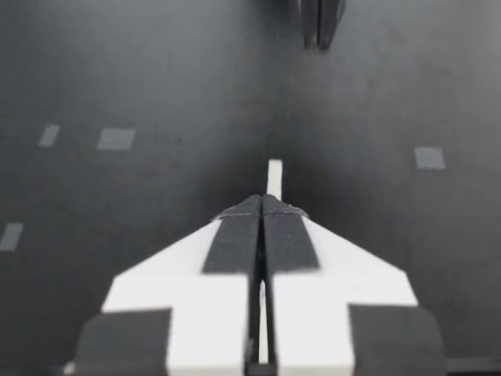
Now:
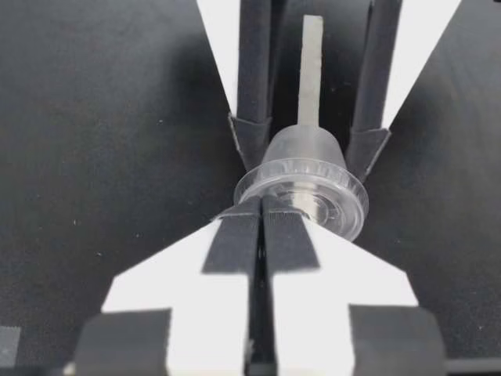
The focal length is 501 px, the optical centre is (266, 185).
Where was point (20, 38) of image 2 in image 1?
[72, 179]
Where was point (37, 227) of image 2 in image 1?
[82, 309]
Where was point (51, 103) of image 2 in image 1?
[93, 223]
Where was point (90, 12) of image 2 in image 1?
[121, 160]
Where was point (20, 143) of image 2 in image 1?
[71, 251]
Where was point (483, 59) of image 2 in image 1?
[392, 188]
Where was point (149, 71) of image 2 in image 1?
[161, 200]
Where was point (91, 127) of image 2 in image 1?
[121, 239]
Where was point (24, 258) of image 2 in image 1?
[73, 331]
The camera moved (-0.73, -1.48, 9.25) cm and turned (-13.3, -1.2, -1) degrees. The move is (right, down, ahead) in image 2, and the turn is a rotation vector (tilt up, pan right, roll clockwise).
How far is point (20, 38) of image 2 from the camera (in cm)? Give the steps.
Match in image 1: (72, 179)
Lens distortion: small
Corrected for the turn = (72, 179) rotated by (13.3, 1.2, 1) degrees = (79, 57)
Disparity in x = 79 − 20 = 59 px
Pixels from centre = 79 − 266 = -187 px
Depth = (focal length × move right − pixels from centre × move ahead) / disparity = (501 × (-0.73) − (-187) × 9.25) / 59 = (-365.73 − (-1729.75)) / 59 = 1364.02 / 59 = 23.1 cm
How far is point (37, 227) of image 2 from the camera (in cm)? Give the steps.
Match in image 1: (82, 309)
Lens distortion: small
Corrected for the turn = (82, 309) rotated by (13.3, 1.2, 1) degrees = (98, 187)
Disparity in x = 98 − 37 = 61 px
Pixels from centre = 98 − 266 = -168 px
Depth = (focal length × move right − pixels from centre × move ahead) / disparity = (501 × (-0.73) − (-168) × 9.25) / 61 = (-365.73 − (-1554)) / 61 = 1188.27 / 61 = 19.5 cm
